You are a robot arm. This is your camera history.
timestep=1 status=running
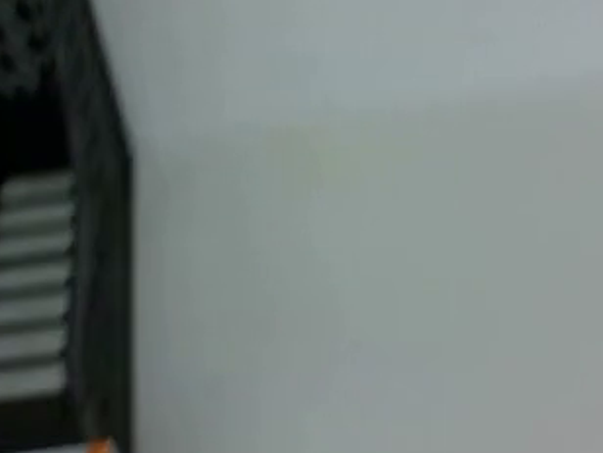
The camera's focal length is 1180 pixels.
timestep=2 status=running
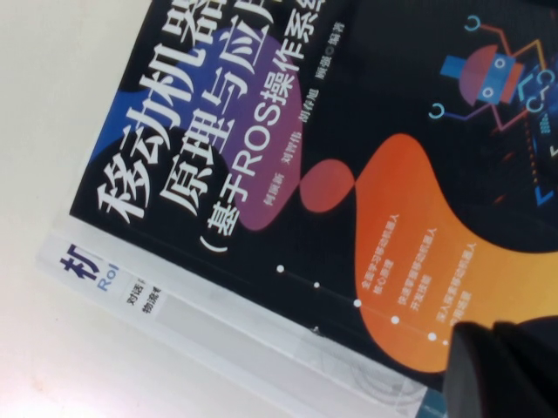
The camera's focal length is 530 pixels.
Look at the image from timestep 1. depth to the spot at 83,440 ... 40.7 cm.
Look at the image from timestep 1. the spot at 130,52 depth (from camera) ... 62.1 cm.
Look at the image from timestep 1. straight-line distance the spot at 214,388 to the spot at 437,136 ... 20.1 cm.
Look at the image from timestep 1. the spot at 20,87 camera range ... 59.6 cm.
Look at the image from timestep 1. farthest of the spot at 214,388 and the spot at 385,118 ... The spot at 385,118.
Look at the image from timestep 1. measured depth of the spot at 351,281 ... 56.2 cm.
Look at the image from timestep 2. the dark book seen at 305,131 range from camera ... 23.9 cm.
